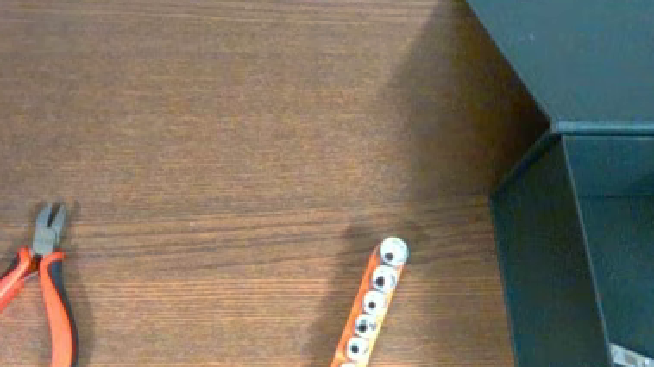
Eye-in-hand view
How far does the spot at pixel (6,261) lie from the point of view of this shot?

Roughly 29.5 cm from the viewpoint.

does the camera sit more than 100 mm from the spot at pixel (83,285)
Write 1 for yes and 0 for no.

1

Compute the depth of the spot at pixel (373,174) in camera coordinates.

34.2 cm or so.

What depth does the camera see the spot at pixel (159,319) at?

Depth: 29.3 cm.

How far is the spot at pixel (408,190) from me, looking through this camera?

It's 34.0 cm away.

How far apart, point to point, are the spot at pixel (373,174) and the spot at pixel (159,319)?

It comes to 14.9 cm.

